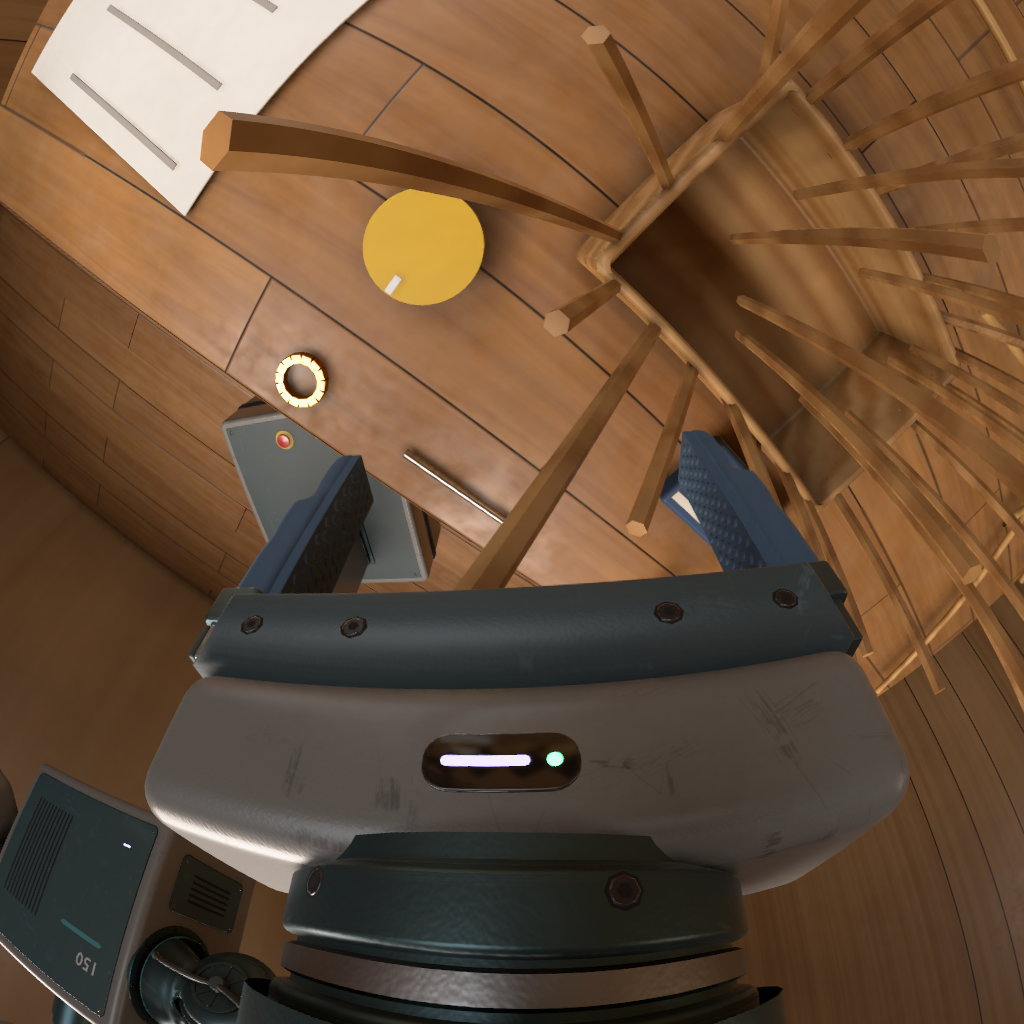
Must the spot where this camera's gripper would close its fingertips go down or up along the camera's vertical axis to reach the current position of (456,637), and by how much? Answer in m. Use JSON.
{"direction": "down", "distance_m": 0.035}

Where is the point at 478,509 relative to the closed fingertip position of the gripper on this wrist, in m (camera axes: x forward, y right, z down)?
(0.351, -0.040, 0.013)

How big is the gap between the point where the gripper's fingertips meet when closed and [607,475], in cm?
33.8

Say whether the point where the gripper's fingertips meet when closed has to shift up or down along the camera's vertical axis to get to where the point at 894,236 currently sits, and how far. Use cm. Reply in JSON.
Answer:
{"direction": "up", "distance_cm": 6.9}

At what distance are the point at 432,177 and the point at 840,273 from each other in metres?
0.445

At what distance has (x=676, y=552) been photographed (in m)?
0.542

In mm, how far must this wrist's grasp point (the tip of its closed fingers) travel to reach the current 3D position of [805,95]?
308

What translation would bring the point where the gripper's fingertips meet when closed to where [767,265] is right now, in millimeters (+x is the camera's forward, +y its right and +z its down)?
(184, 227, -207)

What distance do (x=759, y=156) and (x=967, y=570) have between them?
38.9 cm

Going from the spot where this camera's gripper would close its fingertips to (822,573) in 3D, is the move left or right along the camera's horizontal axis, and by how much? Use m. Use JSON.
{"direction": "right", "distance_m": 0.063}

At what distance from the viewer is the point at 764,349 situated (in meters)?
0.243

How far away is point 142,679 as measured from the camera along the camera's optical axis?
1260 mm

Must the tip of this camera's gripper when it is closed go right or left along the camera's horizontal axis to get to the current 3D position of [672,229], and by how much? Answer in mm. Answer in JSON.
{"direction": "right", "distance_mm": 133}

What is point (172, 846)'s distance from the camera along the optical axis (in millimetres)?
310

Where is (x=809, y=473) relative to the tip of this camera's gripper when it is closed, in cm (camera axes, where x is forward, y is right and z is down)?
(21.1, 26.8, -1.9)

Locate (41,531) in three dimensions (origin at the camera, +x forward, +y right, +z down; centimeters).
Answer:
(121.8, -185.2, 7.7)

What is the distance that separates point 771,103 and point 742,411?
218 millimetres

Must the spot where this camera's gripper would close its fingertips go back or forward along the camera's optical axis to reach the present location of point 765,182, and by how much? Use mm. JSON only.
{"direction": "forward", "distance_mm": 141}

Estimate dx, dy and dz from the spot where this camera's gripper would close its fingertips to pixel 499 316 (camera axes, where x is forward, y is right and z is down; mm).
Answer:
(236, -14, -158)

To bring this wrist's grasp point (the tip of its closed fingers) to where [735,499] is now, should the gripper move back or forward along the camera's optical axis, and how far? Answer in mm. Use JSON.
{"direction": "back", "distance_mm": 46}
